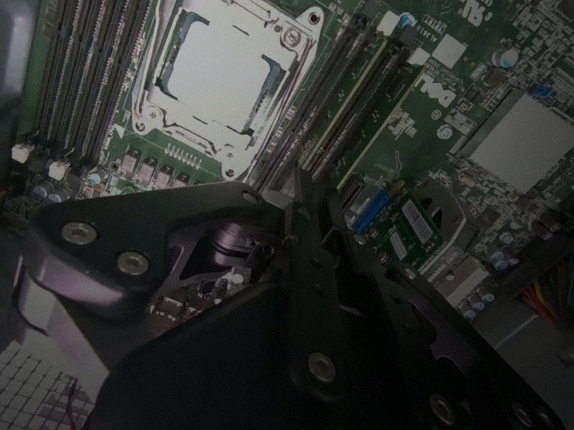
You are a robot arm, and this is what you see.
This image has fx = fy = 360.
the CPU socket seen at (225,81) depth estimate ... 18 cm
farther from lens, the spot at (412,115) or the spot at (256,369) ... The spot at (412,115)
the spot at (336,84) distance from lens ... 18 cm
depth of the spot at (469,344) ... 10 cm
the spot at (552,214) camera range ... 22 cm
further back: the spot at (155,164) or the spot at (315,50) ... The spot at (155,164)
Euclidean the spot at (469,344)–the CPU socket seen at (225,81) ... 16 cm
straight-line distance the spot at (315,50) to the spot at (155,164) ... 11 cm
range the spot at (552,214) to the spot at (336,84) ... 16 cm
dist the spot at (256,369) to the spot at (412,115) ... 17 cm
